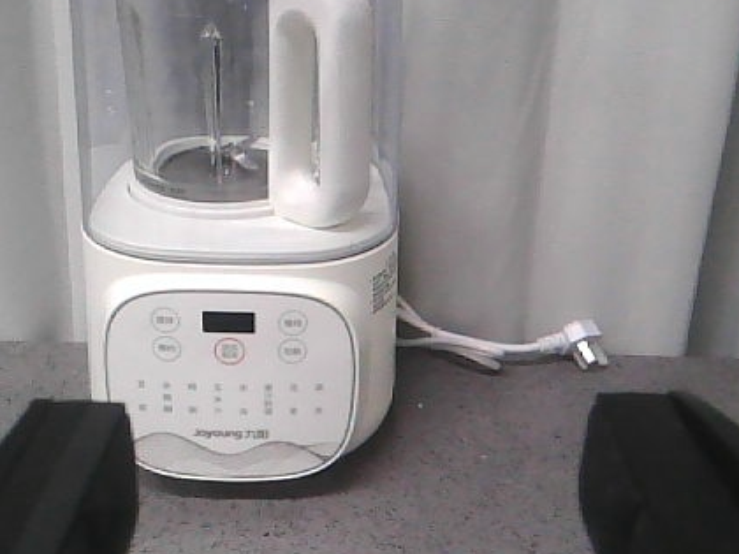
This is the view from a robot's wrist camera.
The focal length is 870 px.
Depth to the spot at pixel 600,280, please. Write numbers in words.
seven hundred nine millimetres
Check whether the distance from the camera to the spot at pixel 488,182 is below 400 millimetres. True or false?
false
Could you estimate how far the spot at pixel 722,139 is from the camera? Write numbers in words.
six hundred forty-seven millimetres
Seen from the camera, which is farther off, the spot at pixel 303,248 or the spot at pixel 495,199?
the spot at pixel 495,199
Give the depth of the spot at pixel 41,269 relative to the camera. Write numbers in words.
seven hundred four millimetres
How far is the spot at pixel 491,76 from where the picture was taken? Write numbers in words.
six hundred thirty-eight millimetres
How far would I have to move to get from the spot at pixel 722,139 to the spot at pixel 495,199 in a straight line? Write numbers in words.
one hundred seventy-two millimetres
